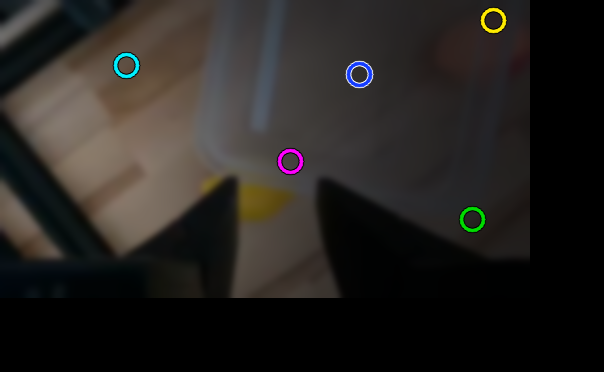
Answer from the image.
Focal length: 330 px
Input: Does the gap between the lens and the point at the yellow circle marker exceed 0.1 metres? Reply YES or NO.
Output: YES
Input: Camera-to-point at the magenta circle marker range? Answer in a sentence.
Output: In this image, the depth of the point at the magenta circle marker is roughly 0.252 metres.
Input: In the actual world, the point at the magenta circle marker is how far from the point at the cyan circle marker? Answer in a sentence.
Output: The real-world distance between the point at the magenta circle marker and the point at the cyan circle marker is approximately 0.141 metres.
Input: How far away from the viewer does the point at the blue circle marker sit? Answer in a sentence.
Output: Relative to the camera, the point at the blue circle marker sits at a depth of 0.253 metres.
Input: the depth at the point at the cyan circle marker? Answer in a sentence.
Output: In this image, the depth of the point at the cyan circle marker is roughly 0.234 metres.
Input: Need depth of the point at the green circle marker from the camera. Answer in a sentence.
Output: The z-distance from the camera to the point at the green circle marker is 0.270 metres.
